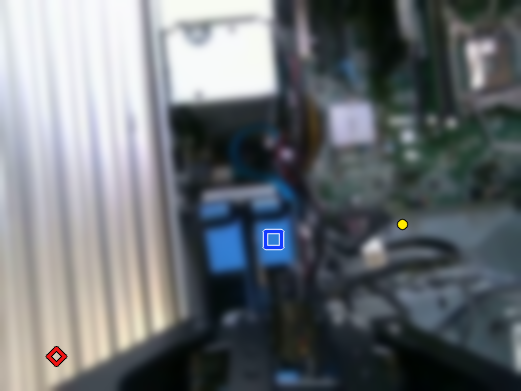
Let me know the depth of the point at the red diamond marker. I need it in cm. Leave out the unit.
33.8

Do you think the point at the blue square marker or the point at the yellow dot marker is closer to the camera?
point at the blue square marker

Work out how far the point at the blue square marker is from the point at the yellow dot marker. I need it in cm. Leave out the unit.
21.0

